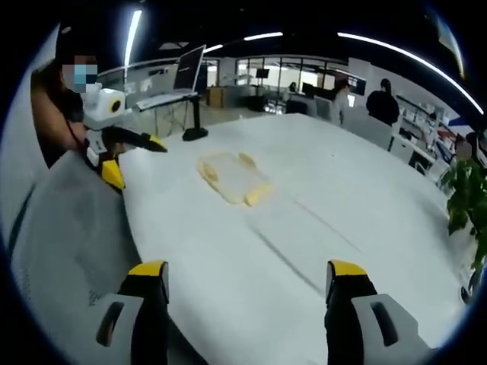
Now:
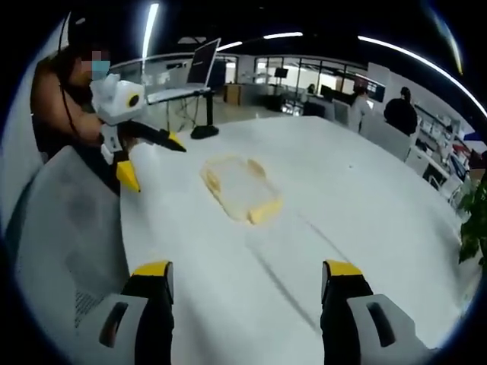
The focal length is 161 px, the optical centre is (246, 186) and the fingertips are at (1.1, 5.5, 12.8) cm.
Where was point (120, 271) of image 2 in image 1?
[131, 261]
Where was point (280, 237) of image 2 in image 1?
[275, 216]
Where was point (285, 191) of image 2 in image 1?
[276, 177]
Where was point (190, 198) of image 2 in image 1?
[190, 189]
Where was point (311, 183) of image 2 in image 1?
[298, 171]
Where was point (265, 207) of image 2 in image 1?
[258, 192]
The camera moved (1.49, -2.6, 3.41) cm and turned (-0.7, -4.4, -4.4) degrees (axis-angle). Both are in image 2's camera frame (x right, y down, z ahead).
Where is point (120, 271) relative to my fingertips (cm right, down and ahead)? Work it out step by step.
In image 1: (131, 261)
Lens distortion: too large to triangulate
Estimated depth ≈ 15.3 cm
Right of the camera ≈ -18.0 cm
Down from the camera ≈ 12.2 cm
Offset = (right, down, depth) - fingertips = (-18.0, 12.2, 15.3) - (1.1, 5.5, 12.8) = (-19.1, 6.7, 2.5) cm
Between the fingers? no
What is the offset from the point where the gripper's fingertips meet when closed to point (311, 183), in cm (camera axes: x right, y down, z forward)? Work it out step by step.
In image 1: (298, 171)
Lens distortion: too large to triangulate
Estimated depth ≈ 34.7 cm
Right of the camera ≈ 14.9 cm
Down from the camera ≈ -0.7 cm
Offset = (right, down, depth) - fingertips = (14.9, -0.7, 34.7) - (1.1, 5.5, 12.8) = (13.8, -6.2, 21.9) cm
Between the fingers? no
